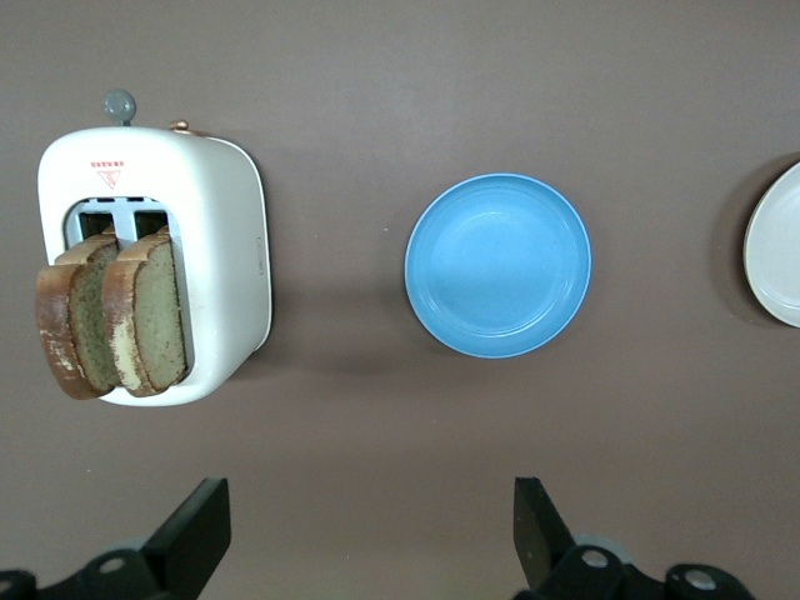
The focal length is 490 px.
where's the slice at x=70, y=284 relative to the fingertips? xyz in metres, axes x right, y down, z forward -0.204, -0.076, 0.145
